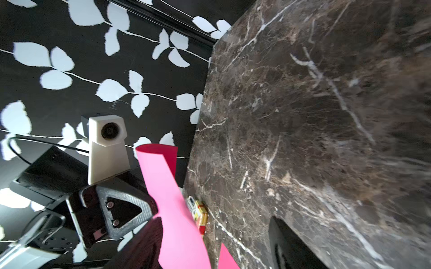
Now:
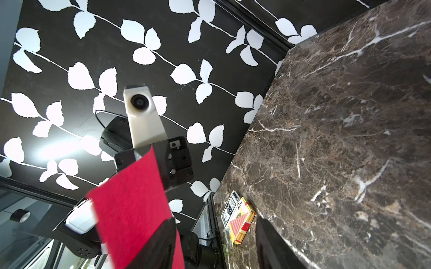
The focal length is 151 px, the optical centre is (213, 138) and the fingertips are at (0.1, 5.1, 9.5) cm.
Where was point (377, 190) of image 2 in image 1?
[276, 165]
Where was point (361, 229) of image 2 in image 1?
[271, 204]
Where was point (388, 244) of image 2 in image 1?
[287, 212]
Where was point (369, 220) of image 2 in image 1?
[275, 195]
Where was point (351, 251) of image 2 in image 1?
[268, 228]
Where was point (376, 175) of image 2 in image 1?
[274, 151]
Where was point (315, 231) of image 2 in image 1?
[246, 217]
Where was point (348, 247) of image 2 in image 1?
[265, 225]
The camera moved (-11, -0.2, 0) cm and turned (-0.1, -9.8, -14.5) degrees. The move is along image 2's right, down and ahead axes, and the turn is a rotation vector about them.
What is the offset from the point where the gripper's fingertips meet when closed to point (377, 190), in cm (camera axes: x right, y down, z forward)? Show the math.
Match in image 1: (276, 165)
Lens distortion: small
Corrected for the turn = (276, 165) rotated by (0.1, 9.8, 14.5) degrees = (299, 187)
Shift in x = 299 - 377 = -78 px
Pixels from centre = 299 - 213 = 86 px
Depth = (focal length × move right - pixels from centre × move ahead) / shift = (151 × (-11) - 86 × 0) / (-78) = (-1661 - 0) / (-78) = -1661 / (-78) = 21.3 cm
Right of the camera ≈ 23.3 cm
Down from the camera ≈ 6.9 cm
Offset = (right, down, depth) - fingertips = (23.3, 6.9, 21.3) - (0.1, 5.1, 9.5) = (23.2, 1.8, 11.8) cm
Would closing now pinch that exact spot? no
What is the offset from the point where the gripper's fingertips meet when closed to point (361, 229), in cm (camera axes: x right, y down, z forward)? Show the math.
Match in image 1: (271, 204)
Lens distortion: small
Corrected for the turn = (271, 204) rotated by (0.1, 9.8, 14.5) degrees = (282, 225)
Shift in x = 282 - 361 = -79 px
Pixels from centre = 282 - 213 = 69 px
Depth = (focal length × move right - pixels from centre × move ahead) / shift = (151 × (-11) - 69 × 0) / (-79) = (-1661 - 0) / (-79) = -1661 / (-79) = 21.0 cm
Right of the camera ≈ 20.7 cm
Down from the camera ≈ 11.8 cm
Offset = (right, down, depth) - fingertips = (20.7, 11.8, 21.0) - (0.1, 5.1, 9.5) = (20.6, 6.7, 11.5) cm
Would closing now pinch that exact spot? no
